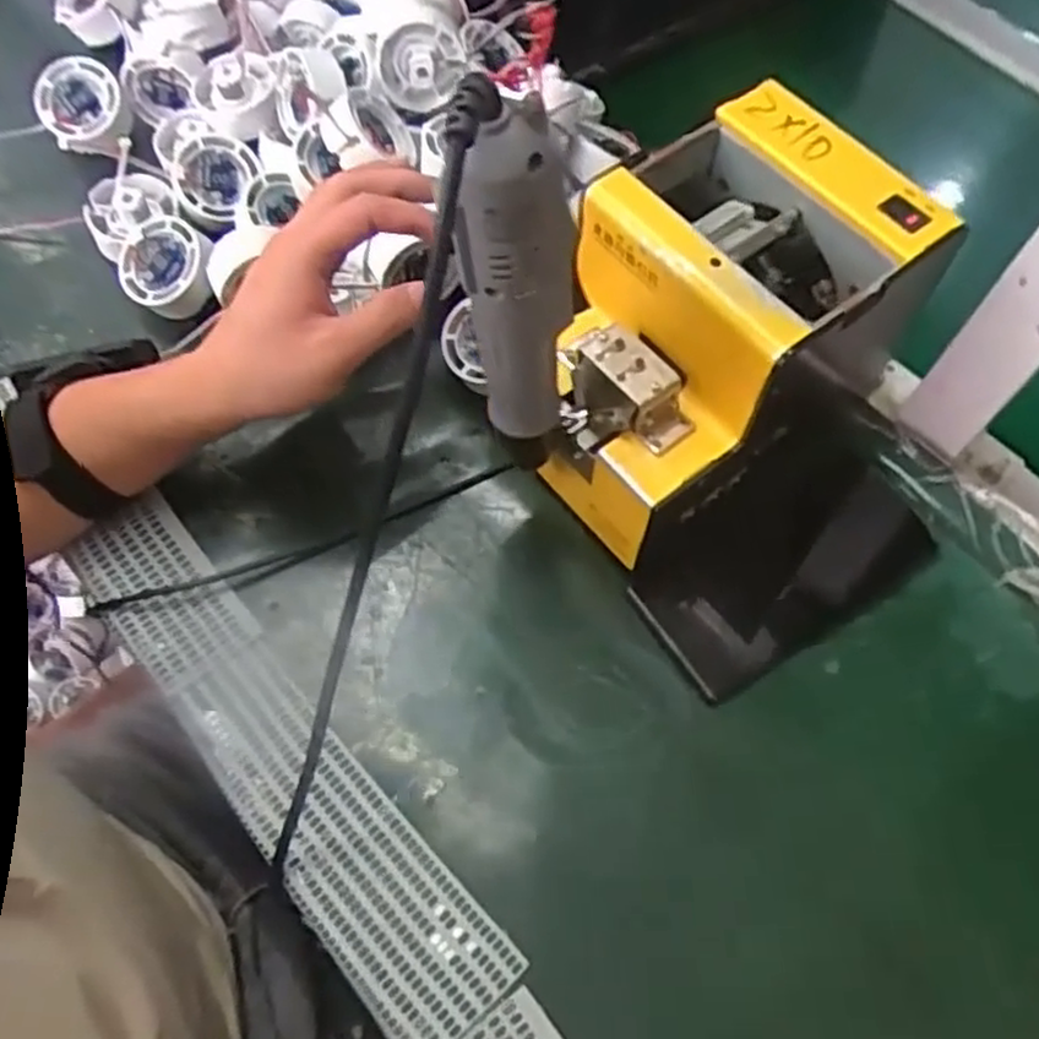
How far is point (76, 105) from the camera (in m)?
0.598
